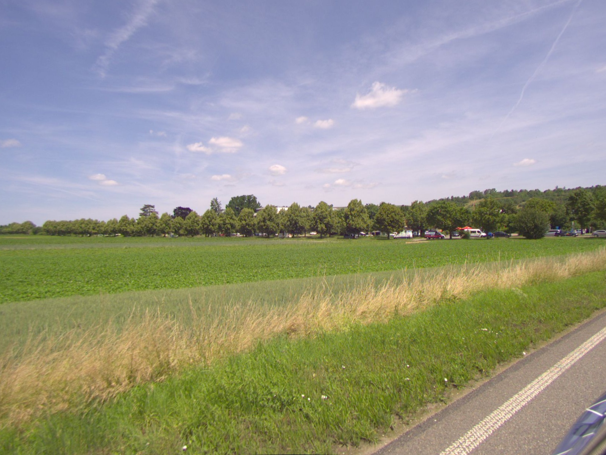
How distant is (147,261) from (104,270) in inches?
339

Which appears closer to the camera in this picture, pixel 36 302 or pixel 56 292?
pixel 36 302

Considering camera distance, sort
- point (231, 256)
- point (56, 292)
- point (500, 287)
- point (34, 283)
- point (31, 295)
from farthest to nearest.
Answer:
point (231, 256) > point (34, 283) > point (56, 292) > point (31, 295) > point (500, 287)

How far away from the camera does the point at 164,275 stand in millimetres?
22008

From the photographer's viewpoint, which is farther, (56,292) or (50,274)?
(50,274)

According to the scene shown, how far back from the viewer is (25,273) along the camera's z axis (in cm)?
2229

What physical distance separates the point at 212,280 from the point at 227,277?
138 centimetres

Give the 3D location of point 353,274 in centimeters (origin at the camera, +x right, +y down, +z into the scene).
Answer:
(269, 241, 2013)

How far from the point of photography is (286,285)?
14.6m

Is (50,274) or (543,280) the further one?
(50,274)

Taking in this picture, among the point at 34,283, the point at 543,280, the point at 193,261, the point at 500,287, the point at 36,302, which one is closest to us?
the point at 500,287

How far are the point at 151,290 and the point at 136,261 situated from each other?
19.6 metres

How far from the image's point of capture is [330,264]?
2913 cm

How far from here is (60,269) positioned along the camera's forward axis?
24.7 m

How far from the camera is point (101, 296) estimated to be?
1290 cm

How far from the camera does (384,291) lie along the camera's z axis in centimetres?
1323

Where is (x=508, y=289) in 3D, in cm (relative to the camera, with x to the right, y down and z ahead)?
(428, 124, 794)

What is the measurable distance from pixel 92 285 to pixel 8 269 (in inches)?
481

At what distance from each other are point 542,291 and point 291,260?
26143 millimetres

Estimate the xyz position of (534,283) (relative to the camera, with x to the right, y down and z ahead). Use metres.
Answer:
(5.48, 1.27, 9.03)

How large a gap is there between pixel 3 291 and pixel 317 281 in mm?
12931

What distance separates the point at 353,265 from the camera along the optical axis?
2747 centimetres

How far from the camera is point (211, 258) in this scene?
35.4 metres
